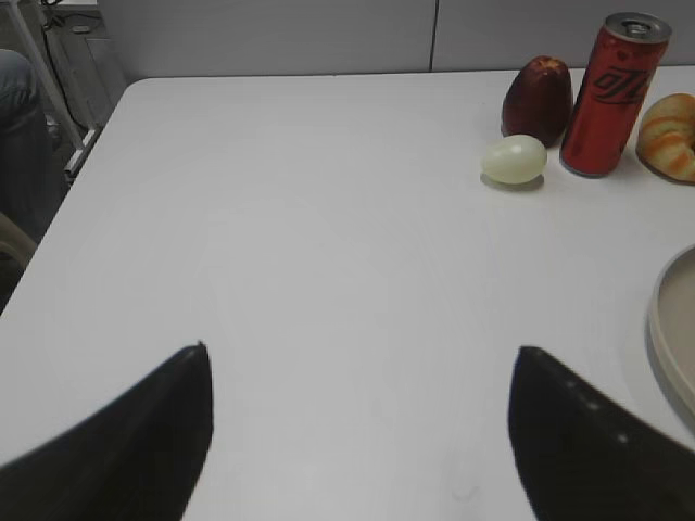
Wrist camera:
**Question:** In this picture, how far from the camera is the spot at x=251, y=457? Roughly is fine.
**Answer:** approx. 33 cm

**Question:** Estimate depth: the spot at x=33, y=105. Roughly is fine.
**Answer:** approx. 90 cm

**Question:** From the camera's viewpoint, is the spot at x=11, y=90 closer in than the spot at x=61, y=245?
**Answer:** no

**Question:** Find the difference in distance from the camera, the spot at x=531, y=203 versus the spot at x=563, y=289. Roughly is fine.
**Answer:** approx. 8 cm

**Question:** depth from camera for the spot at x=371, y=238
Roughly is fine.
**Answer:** approx. 46 cm

